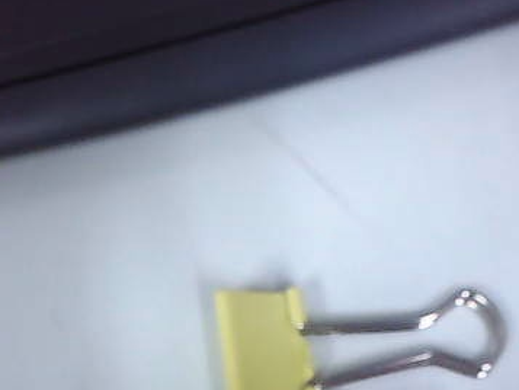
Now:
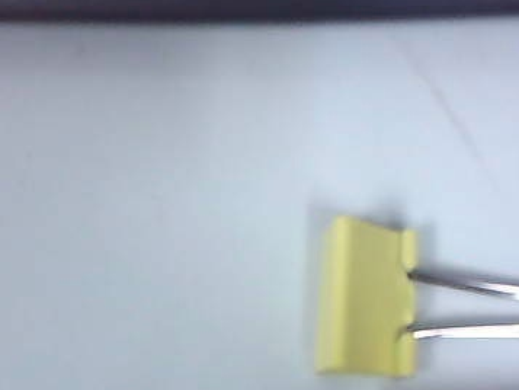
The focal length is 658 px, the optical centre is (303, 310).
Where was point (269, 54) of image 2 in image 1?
[138, 156]
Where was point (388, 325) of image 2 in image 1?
[290, 383]
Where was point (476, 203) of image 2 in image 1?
[352, 248]
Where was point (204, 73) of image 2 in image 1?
[82, 186]
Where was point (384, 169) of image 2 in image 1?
[262, 236]
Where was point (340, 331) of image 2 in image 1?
out of view
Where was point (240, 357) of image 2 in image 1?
out of view
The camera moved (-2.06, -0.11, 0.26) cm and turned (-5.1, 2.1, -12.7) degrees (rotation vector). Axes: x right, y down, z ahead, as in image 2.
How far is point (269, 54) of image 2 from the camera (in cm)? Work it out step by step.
Match in image 1: (138, 156)
Lens distortion: small
Corrected for the turn = (138, 156) rotated by (5.1, -2.1, 12.7) degrees = (153, 55)
Disparity in x = 153 - 269 = -116 px
Pixels from centre = 153 - 303 = -150 px
Depth = (focal length * move right - pixels from centre * move ahead) / disparity = (658 * (-2.06) - (-150) * 0.26) / (-116) = (-1355.48 - (-39)) / (-116) = -1316.48 / (-116) = 11.3 cm
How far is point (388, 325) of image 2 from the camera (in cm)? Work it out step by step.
Match in image 1: (290, 383)
Lens distortion: small
Corrected for the turn = (290, 383) rotated by (5.1, -2.1, 12.7) degrees = (257, 317)
Disparity in x = 257 - 388 = -131 px
Pixels from centre = 257 - 303 = -46 px
Depth = (focal length * move right - pixels from centre * move ahead) / disparity = (658 * (-2.06) - (-46) * 0.26) / (-131) = (-1355.48 - (-11.96)) / (-131) = -1343.52 / (-131) = 10.3 cm
